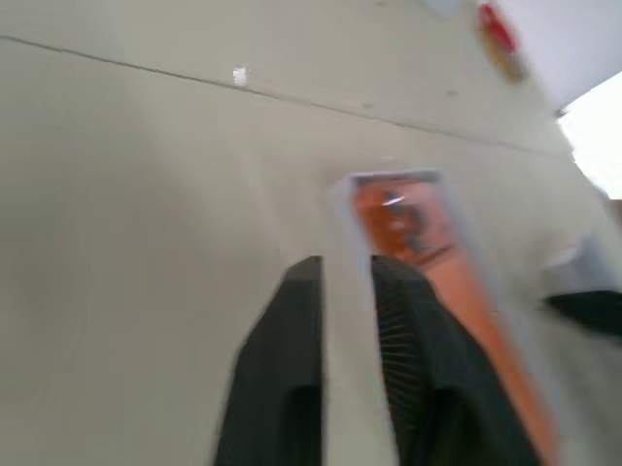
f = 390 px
[INFO] more remote of the surface at (300, 181) and the surface at (167, 142): the surface at (300, 181)
[INFO] dist the surface at (300, 181) to the surface at (144, 131): 7.6 cm
[INFO] spatial distance the surface at (211, 183) to the surface at (167, 142): 2.4 cm
[INFO] camera range to the surface at (192, 209): 15.0 cm
[INFO] camera depth of the surface at (254, 213): 16.8 cm
[INFO] camera range to the surface at (72, 53): 14.8 cm
